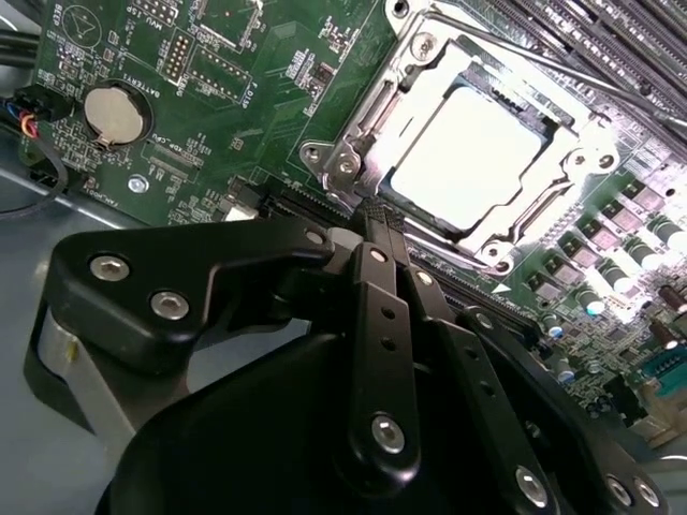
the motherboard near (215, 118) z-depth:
15.2 cm
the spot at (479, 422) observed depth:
7.3 cm
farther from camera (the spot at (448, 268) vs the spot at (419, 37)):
the spot at (448, 268)
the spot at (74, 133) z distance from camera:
15.6 cm
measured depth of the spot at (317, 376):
7.8 cm
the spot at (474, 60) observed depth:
13.5 cm
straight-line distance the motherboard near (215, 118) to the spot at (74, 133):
5.4 cm
